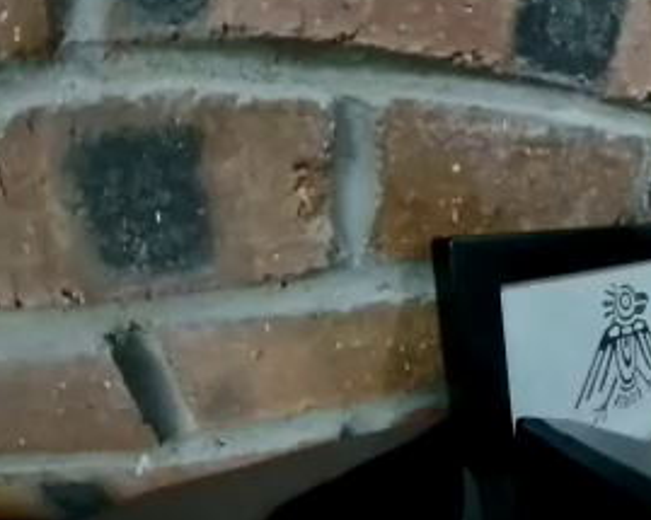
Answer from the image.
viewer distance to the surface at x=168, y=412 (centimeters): 12.3
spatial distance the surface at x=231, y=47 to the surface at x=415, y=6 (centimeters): 4.2
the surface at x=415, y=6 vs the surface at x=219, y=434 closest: surface at x=415, y=6
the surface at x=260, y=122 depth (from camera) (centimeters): 8.5
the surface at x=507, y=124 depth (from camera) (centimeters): 9.1
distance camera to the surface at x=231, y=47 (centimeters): 7.6
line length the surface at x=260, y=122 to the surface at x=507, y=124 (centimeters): 6.6
